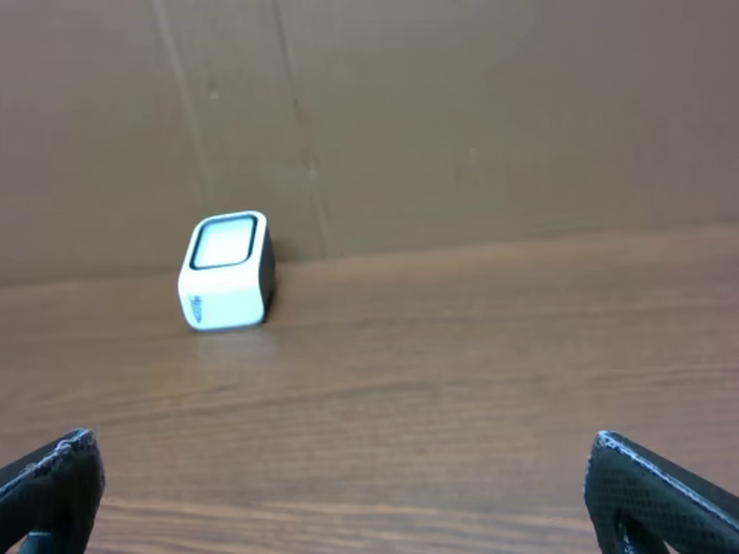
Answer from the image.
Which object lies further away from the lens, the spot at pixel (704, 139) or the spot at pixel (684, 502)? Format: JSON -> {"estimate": "spot at pixel (704, 139)"}
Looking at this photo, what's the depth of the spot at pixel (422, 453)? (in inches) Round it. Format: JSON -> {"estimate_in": 14}
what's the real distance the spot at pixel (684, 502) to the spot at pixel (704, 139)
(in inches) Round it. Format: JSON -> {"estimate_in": 23}
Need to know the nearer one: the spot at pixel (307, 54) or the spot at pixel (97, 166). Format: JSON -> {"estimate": "spot at pixel (307, 54)"}
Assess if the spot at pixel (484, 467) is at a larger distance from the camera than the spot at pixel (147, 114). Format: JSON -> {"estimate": false}
